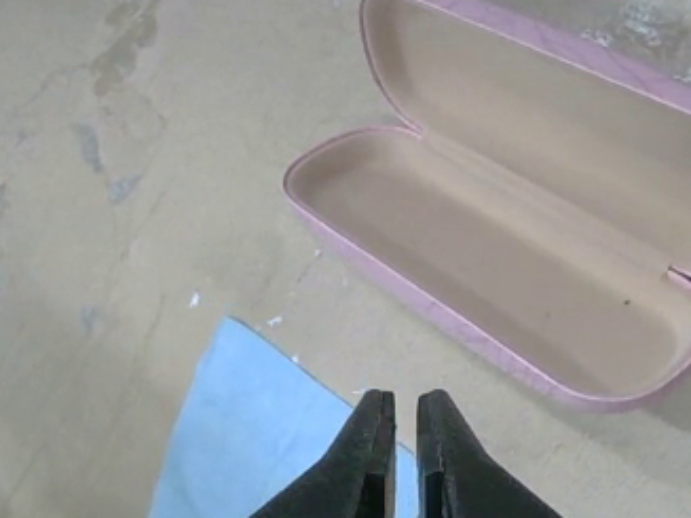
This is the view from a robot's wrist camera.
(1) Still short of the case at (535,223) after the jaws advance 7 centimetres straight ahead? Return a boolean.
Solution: True
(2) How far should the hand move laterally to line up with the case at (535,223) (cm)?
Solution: 4.5 centimetres right or so.
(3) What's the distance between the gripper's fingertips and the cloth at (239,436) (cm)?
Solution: My estimate: 23.8 centimetres.
